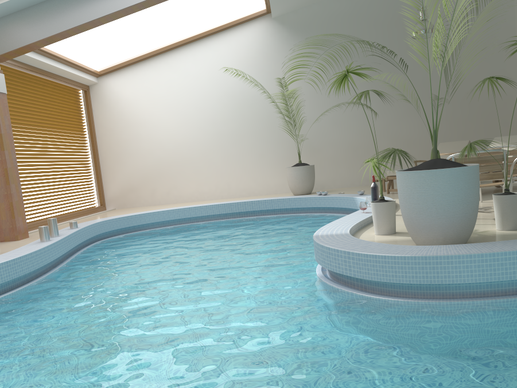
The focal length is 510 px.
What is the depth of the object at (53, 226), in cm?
690.4
